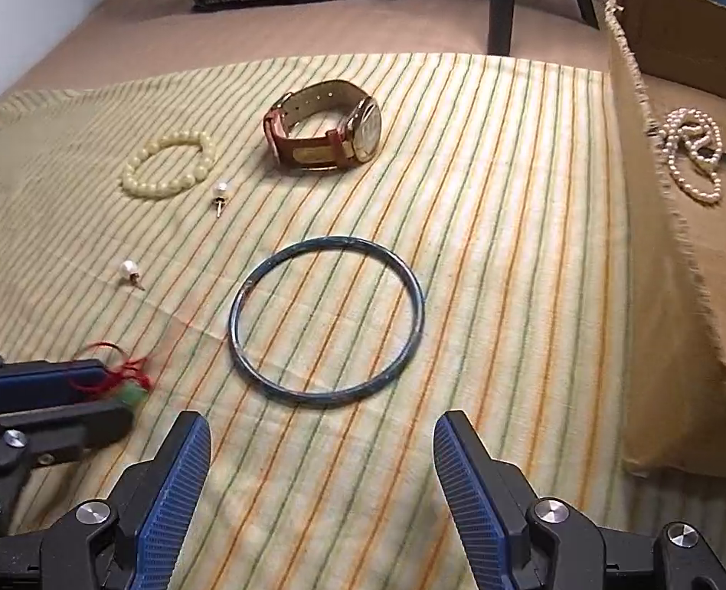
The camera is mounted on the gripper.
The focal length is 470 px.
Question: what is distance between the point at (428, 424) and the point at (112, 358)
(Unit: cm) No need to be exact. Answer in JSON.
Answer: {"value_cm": 12}

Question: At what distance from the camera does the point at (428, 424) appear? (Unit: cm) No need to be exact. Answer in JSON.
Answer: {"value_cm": 14}

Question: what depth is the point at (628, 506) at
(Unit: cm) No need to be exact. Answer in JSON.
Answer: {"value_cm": 11}

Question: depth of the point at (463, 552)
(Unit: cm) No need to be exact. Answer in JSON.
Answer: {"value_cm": 12}

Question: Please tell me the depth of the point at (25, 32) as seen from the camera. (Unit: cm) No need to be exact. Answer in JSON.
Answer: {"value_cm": 41}

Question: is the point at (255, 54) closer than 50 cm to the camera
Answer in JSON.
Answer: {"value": true}

